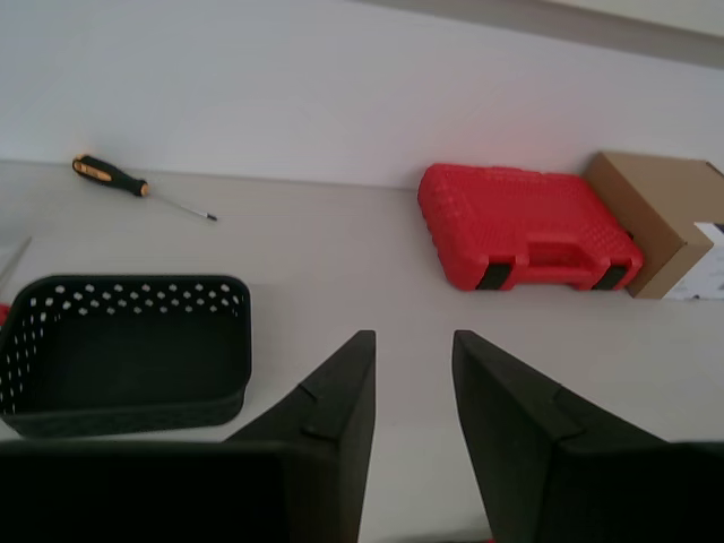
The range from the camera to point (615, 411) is 49 centimeters.
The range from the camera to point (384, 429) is 43 centimeters.
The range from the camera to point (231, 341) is 46 centimeters.
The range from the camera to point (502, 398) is 7 centimeters.
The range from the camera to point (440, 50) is 55 centimeters.
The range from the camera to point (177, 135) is 58 centimeters.
